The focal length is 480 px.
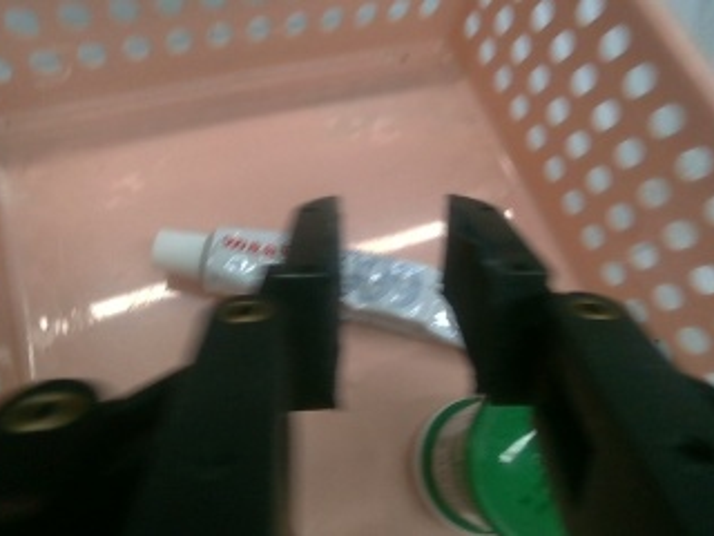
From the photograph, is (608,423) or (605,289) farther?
(605,289)

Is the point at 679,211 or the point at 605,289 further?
the point at 605,289

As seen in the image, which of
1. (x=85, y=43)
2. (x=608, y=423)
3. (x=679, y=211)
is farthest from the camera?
(x=85, y=43)

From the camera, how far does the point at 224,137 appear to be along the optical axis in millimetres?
191

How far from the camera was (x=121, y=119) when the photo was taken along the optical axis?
7.34 inches

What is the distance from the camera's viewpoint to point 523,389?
0.086m

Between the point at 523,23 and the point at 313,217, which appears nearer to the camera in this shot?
the point at 313,217

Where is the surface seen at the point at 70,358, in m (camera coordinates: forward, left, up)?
(0.155, 0.091, -0.029)

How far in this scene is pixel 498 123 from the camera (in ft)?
0.673

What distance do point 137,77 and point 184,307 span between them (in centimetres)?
9.1

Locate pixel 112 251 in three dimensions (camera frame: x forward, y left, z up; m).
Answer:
(0.169, 0.085, 0.006)

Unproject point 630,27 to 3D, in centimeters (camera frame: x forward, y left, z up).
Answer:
(13.9, -8.0, 7.0)

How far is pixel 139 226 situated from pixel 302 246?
0.107 meters

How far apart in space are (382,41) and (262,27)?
54mm

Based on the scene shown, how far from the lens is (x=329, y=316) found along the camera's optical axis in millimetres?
84

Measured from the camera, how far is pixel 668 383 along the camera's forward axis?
0.060 metres

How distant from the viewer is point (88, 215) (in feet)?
0.564

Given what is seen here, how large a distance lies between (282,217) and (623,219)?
0.120 metres

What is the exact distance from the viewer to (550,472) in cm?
7.5

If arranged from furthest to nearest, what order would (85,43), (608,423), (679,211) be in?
1. (85,43)
2. (679,211)
3. (608,423)

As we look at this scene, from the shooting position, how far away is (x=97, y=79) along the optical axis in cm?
17.9

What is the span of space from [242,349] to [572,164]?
15.0cm

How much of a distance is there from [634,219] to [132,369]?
17.0 cm
